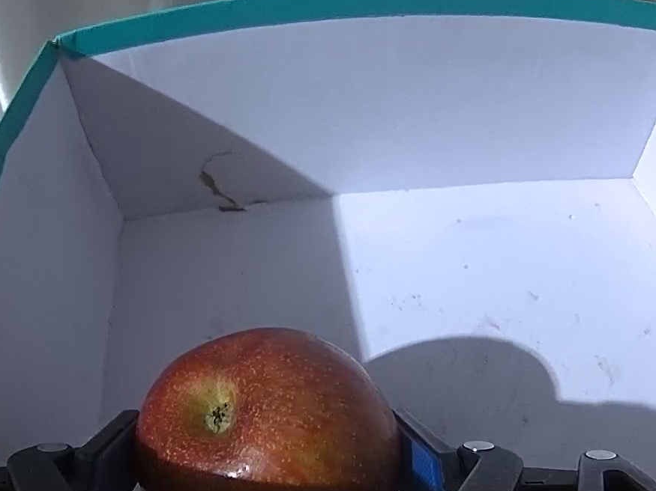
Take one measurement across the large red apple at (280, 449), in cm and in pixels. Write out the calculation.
Real size ≈ 5.7 cm
Edges: (137, 449), (398, 449)
Size in pixels = 398 - 137 = 261 px
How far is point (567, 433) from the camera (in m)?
0.187
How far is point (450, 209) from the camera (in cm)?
25.7
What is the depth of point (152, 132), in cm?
23.5
